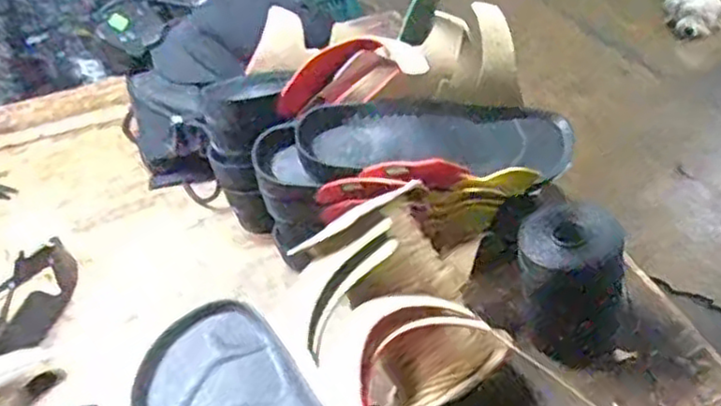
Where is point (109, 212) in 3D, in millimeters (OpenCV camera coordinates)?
(-260, 11, 825)

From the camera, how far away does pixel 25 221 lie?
2.709 ft

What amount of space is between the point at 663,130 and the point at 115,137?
1435 mm

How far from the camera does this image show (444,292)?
48.3 cm

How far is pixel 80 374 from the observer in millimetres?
638

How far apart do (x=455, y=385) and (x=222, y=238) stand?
0.35 metres

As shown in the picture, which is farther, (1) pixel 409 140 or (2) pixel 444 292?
(1) pixel 409 140

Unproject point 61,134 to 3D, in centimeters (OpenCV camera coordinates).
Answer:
(-36.3, -8.6, 98.1)

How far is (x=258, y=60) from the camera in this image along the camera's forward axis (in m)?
0.73

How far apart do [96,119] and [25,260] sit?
306 millimetres

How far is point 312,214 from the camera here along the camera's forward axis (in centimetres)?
63.8

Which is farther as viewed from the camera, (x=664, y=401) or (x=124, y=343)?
(x=124, y=343)

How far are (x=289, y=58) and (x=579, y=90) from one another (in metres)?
1.59

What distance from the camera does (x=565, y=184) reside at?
6.395 ft

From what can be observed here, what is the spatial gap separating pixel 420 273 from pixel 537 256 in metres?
0.09

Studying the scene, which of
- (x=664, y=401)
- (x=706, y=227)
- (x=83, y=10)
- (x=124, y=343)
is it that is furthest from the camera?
(x=83, y=10)

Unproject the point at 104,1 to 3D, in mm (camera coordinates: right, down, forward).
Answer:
(-760, -622, 2382)

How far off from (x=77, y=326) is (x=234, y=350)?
0.755ft

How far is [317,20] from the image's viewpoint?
237.1 cm

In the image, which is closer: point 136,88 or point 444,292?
point 444,292

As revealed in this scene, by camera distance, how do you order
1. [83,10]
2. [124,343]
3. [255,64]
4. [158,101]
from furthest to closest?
1. [83,10]
2. [158,101]
3. [255,64]
4. [124,343]

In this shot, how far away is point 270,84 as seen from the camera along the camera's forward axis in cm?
70.0

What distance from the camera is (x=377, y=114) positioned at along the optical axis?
0.64 metres
